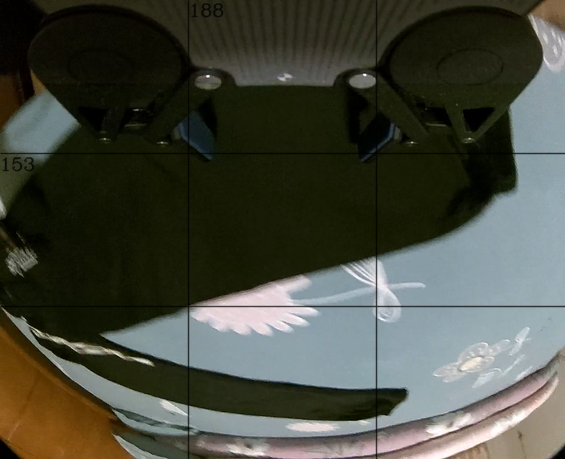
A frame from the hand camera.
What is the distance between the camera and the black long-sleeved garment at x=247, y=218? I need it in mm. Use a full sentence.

Looking through the camera, the black long-sleeved garment at x=247, y=218 is about 194 mm away.

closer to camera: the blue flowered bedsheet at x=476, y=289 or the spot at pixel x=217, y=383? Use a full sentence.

Looking at the blue flowered bedsheet at x=476, y=289 and the spot at pixel x=217, y=383, what sits nearer the lens is the blue flowered bedsheet at x=476, y=289.

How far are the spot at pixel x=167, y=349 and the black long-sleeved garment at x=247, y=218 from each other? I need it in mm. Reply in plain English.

Straight-line distance, the spot at pixel x=167, y=349 to the black long-sleeved garment at x=247, y=218: 273 mm.

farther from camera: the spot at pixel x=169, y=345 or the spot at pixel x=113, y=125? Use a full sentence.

From the camera's viewpoint, the farther of the spot at pixel x=169, y=345 and the spot at pixel x=113, y=125 is the spot at pixel x=169, y=345.

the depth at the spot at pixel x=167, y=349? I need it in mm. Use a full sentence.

The z-distance from the camera to the spot at pixel x=167, y=349 is 325 mm.

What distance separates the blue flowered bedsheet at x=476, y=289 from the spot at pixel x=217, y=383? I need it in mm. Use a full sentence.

The real-world distance between the blue flowered bedsheet at x=476, y=289 and the spot at pixel x=217, y=383 is approximately 417 mm.

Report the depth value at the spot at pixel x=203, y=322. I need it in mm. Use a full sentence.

In this image, the depth of the spot at pixel x=203, y=322 is roughly 280 mm.

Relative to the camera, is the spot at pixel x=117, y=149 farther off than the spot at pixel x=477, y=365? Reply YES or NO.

NO

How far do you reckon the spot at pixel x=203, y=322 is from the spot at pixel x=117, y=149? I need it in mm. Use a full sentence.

The distance of the spot at pixel x=203, y=322 from the spot at pixel x=117, y=149 is about 212 mm.

